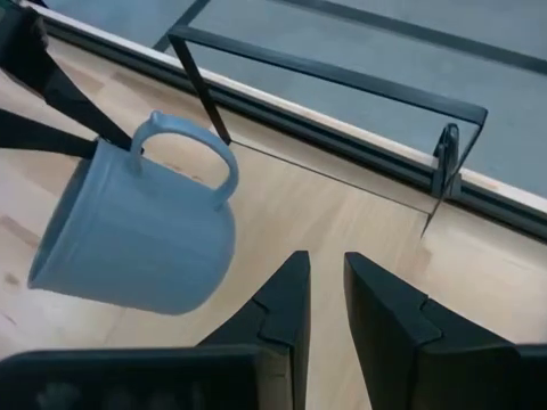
<question>Which way should the gripper drift, left or right, to steer clear of the mug?</question>
<answer>Right</answer>
<question>To drop the handle out of the shot soonest, which way should the camera pan, left or right?</question>
<answer>Right</answer>
<question>Which side, left or right, should the arm veer to avoid clipping the handle?</question>
<answer>Right</answer>
